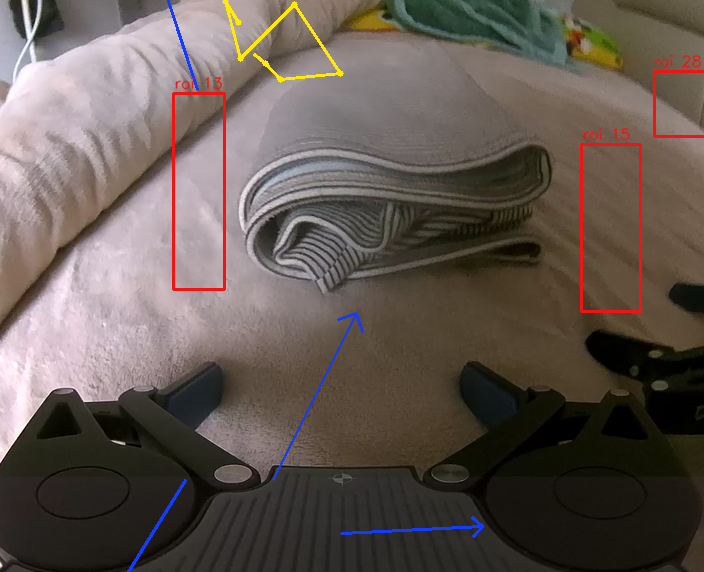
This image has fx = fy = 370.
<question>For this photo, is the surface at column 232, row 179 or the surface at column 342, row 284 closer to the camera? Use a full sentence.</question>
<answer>Of the surface at column 232, row 179 and the surface at column 342, row 284, nearest the camera position is the surface at column 342, row 284.</answer>
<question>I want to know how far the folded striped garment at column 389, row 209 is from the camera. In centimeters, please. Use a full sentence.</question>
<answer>The camera's distance to the folded striped garment at column 389, row 209 comes out to 15.5 cm.</answer>
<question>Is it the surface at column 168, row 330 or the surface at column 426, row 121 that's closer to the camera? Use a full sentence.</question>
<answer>For the surface at column 168, row 330 versus the surface at column 426, row 121, closer to the camera is the surface at column 168, row 330.</answer>
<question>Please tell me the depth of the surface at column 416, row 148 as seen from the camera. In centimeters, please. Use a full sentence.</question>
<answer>Seen from the camera, the surface at column 416, row 148 lies at a depth of 16.5 cm.</answer>
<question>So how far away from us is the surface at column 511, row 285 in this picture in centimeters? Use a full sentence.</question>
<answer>The z-distance from the camera to the surface at column 511, row 285 is 18.2 cm.</answer>
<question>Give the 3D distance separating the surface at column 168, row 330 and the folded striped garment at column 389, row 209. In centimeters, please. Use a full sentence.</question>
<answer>As the crow flies, the surface at column 168, row 330 to the folded striped garment at column 389, row 209 is 11.3 cm.</answer>
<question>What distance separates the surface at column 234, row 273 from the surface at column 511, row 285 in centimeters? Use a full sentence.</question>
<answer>As the crow flies, the surface at column 234, row 273 to the surface at column 511, row 285 is 14.4 cm.</answer>
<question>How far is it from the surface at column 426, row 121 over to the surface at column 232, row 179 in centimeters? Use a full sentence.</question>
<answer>In the real scene, the surface at column 426, row 121 and the surface at column 232, row 179 are separated by 14.4 cm, point to point.</answer>
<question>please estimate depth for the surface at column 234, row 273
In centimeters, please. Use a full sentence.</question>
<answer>The surface at column 234, row 273 is at a depth of 18.1 cm.</answer>
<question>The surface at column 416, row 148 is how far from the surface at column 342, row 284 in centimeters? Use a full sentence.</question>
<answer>The distance from the surface at column 342, row 284 to the surface at column 416, row 148 is 7.4 cm.</answer>
